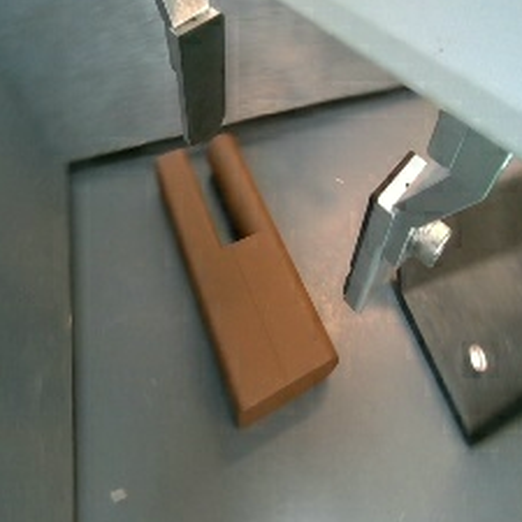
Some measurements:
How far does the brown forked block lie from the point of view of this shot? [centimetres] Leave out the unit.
19.9
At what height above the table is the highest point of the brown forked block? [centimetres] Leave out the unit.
2.4
